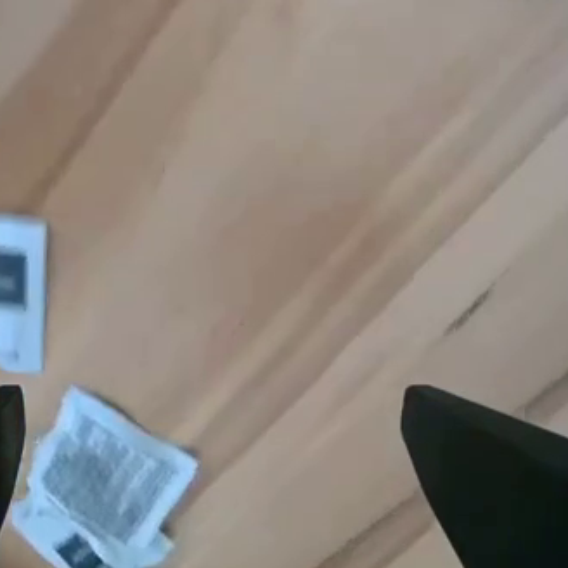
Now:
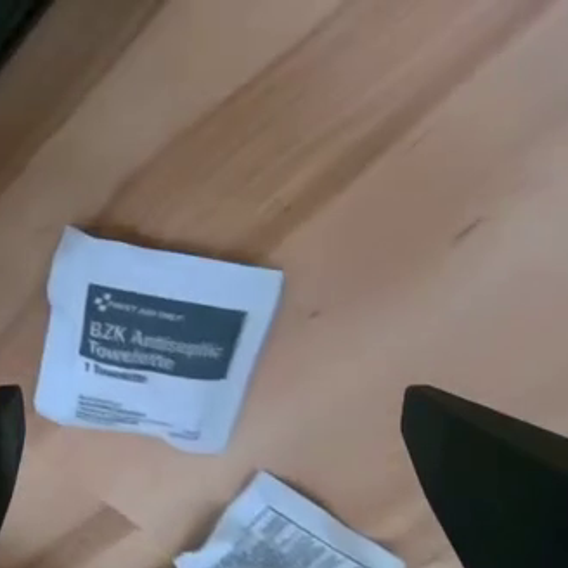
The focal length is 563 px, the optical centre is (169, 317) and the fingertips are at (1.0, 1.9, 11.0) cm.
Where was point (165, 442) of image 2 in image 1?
out of view
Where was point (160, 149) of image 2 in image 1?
out of view
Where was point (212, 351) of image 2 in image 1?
[8, 284]
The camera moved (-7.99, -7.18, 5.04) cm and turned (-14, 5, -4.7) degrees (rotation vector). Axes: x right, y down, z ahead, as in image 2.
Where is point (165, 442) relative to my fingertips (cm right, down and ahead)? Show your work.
In image 1: out of view, so can't triangulate
Estimated depth ≈ 15.1 cm
Right of the camera = (x - centre x) × depth / focal length = (165 - 169) × 15.1 / 563 = -0.1 cm
Down from the camera = (y - centre y) × depth / focal length = (442 - 317) × 15.1 / 563 = 3.4 cm
From the fingertips = (right, down, depth) - fingertips = (-0.1, 3.4, 15.1) - (1.0, 1.9, 11.0) = (-1.1, 1.5, 4.1) cm
Between the fingers? no
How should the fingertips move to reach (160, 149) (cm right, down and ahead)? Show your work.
In image 1: out of view, so can't triangulate
Estimated depth ≈ 11.5 cm
Right of the camera = (x - centre x) × depth / focal length = (160 - 169) × 11.5 / 563 = -0.2 cm
Down from the camera = (y - centre y) × depth / focal length = (149 - 317) × 11.5 / 563 = -3.4 cm
From the fingertips = (right, down, depth) - fingertips = (-0.2, -3.4, 11.5) - (1.0, 1.9, 11.0) = (-1.2, -5.3, 0.5) cm
Between the fingers? no
